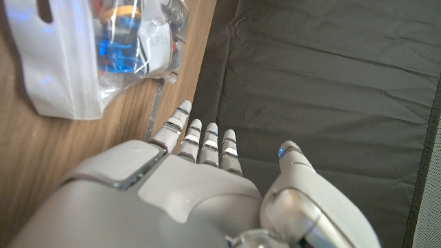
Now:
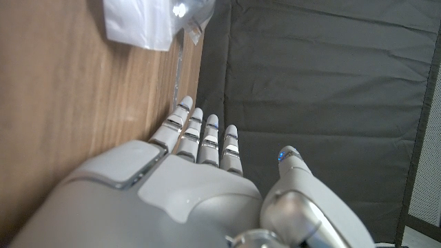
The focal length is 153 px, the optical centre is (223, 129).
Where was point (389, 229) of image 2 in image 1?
out of view
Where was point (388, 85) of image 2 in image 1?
[385, 124]
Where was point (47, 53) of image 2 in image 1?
out of view
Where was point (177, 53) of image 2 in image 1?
[154, 90]
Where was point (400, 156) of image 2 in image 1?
[399, 199]
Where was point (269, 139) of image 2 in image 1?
[258, 167]
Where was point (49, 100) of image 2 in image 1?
out of view
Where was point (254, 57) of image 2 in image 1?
[248, 86]
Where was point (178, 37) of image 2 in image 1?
[156, 77]
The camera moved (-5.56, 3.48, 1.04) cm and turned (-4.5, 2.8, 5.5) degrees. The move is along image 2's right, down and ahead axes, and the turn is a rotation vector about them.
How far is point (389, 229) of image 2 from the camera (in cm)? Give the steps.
Same point in image 1: out of view, so can't triangulate
Estimated depth ≈ 60.7 cm
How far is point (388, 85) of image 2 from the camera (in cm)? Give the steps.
Same point in image 1: (385, 124)
Lens distortion: small
Corrected for the turn = (385, 124) rotated by (4.5, -2.8, -5.5) degrees = (370, 98)
Disparity in x = 370 − 388 = -18 px
Pixels from centre = 370 − 223 = 147 px
Depth = (focal length × move right − pixels from centre × move ahead) ÷ disparity = (153 × (-5.56) − 147 × 1.04) ÷ (-18) = (-850.68 − 152.88) ÷ (-18) = -1003.56 ÷ (-18) = 55.8 cm
